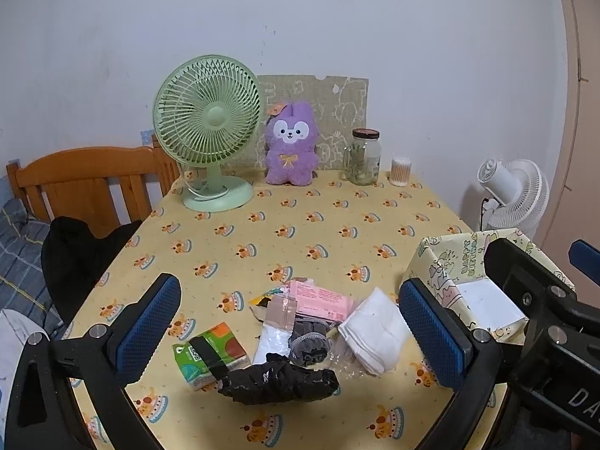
Question: With the pink pack seen at (315, 301) as the reference, is the green fan seen at (208, 105) to its left or right in the image?
Answer: Left

Question: Horizontally, relative to the green fan seen at (208, 105), is the white cloth seen at (376, 330) left or right in the picture?
Answer: Right

Question: Seen from the camera, does the purple plush seen at (291, 132) appear farther or closer than the pink pack seen at (315, 301)?
Answer: Farther

Question: For the purple plush seen at (291, 132) to reach the white cloth seen at (376, 330), which vertical direction in the image does it need to move?
Answer: Down

